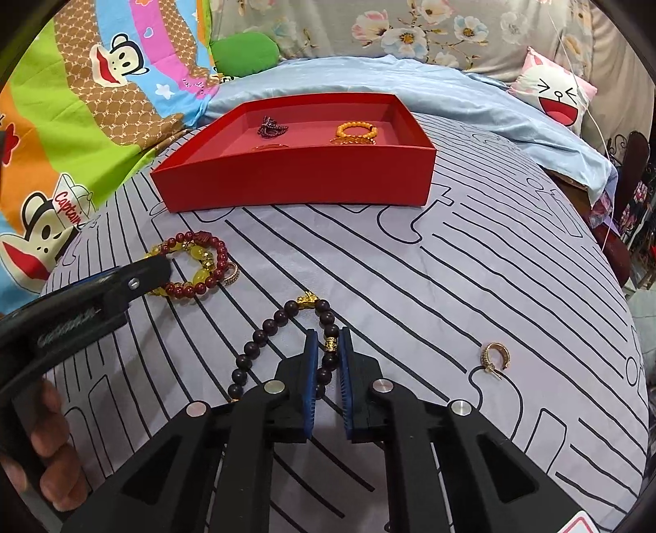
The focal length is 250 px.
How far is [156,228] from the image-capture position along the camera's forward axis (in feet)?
0.66

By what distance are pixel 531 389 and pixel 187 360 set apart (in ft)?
0.63

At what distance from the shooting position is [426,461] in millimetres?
46

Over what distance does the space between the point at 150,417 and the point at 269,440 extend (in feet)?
0.32

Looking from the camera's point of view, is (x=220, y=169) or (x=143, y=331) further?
(x=220, y=169)

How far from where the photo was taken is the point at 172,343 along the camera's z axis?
12.9 centimetres

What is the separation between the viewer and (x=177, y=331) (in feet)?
0.44

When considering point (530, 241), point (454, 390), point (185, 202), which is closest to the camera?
point (454, 390)

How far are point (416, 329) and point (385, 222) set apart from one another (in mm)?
86

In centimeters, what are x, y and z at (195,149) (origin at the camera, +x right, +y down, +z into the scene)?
(-15.2, -14.3, 23.4)

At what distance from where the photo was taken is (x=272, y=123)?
12.76 inches

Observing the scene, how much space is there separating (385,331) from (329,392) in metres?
0.04

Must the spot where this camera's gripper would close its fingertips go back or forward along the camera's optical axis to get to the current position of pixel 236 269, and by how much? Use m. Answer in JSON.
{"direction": "forward", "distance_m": 0.030}

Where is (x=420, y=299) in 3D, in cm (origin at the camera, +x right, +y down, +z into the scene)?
(5.2, 1.3, 13.9)

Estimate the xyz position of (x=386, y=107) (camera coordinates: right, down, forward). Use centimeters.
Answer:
(8.5, -25.1, 31.2)

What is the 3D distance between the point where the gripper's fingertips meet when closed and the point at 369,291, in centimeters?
3.9

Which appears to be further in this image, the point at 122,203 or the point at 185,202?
the point at 122,203

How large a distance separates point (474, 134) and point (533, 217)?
0.756 ft

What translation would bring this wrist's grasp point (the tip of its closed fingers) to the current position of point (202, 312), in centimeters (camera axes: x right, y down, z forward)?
(-8.0, -1.4, 1.3)

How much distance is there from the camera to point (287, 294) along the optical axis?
14.8 cm

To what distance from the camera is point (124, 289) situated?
9.3 cm

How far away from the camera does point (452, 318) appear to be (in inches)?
5.06

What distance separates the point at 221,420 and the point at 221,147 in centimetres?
32.8

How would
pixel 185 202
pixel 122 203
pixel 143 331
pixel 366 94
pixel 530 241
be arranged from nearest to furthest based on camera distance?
pixel 143 331 < pixel 530 241 < pixel 185 202 < pixel 122 203 < pixel 366 94

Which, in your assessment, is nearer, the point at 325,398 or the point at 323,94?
the point at 325,398

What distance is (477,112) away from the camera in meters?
0.40

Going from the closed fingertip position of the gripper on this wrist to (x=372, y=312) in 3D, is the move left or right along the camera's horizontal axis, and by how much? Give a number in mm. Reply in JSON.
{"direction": "right", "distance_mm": 22}
